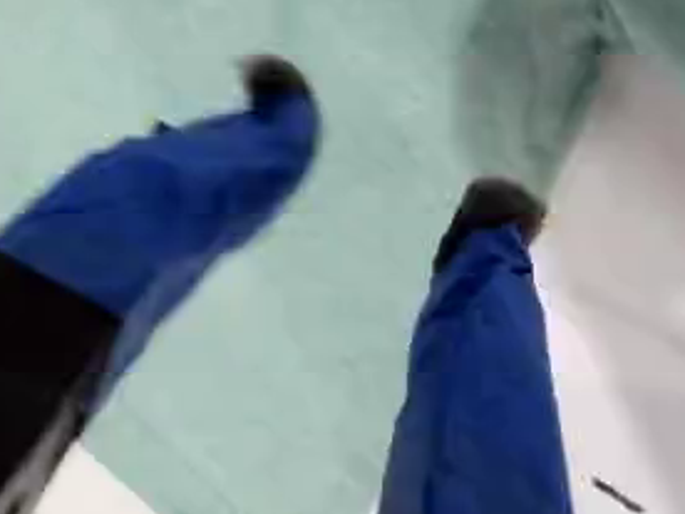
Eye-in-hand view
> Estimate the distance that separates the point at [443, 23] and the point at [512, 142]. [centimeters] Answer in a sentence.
The straight-line distance between the point at [443, 23] and the point at [512, 142] is 3.6 cm.
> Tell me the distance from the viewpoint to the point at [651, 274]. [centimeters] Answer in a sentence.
The point at [651, 274] has a depth from the camera of 29.6 cm.
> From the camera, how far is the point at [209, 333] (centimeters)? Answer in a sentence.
Along the camera's viewing axis, the point at [209, 333] is 38.0 cm out.
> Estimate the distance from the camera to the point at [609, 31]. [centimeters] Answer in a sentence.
From the lens, the point at [609, 31] is about 28.9 cm away.
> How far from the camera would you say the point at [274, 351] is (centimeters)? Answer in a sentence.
The distance between the camera and the point at [274, 351] comes out to 36.7 cm.
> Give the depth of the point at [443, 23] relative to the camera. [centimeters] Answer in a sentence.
The depth of the point at [443, 23] is 31.4 cm.
